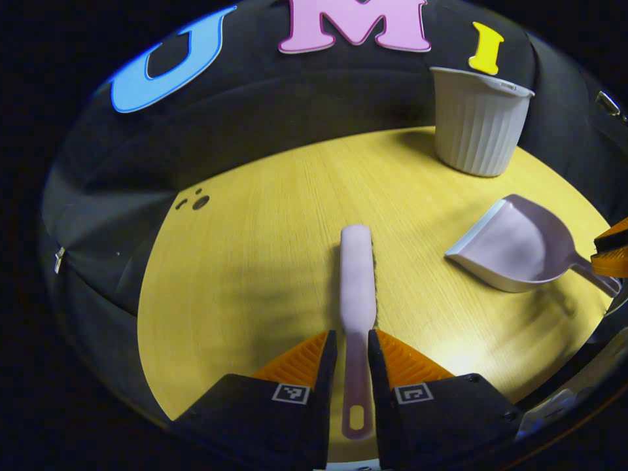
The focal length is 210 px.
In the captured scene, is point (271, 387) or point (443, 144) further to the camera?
point (443, 144)

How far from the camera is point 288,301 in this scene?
250 millimetres

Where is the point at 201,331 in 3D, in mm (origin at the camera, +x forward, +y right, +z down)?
(248, -173, 155)

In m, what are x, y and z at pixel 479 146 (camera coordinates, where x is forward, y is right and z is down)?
(0.259, 0.291, -0.191)

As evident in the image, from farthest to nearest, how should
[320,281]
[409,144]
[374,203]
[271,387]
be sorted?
[409,144] → [374,203] → [320,281] → [271,387]

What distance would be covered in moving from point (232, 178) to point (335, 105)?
12.69 inches

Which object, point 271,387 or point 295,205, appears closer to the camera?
point 271,387

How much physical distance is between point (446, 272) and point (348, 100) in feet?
1.504

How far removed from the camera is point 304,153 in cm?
48.6

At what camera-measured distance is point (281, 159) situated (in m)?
0.493

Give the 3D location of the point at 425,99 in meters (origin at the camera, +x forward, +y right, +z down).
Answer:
(0.373, 0.264, -0.405)

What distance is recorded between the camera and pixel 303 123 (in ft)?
1.445

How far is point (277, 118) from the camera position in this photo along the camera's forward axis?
0.416 meters

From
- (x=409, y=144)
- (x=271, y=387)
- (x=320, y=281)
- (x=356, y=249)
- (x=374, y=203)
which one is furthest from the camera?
(x=409, y=144)

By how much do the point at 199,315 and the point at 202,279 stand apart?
0.238ft

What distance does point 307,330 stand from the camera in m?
0.218

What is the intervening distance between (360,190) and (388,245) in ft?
0.445

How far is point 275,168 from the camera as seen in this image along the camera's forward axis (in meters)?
0.468

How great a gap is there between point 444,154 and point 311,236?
325mm

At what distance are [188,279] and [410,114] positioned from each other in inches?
26.09

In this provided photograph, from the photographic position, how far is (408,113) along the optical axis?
423mm

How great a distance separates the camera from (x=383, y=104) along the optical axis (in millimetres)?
404

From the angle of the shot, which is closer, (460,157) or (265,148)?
(460,157)
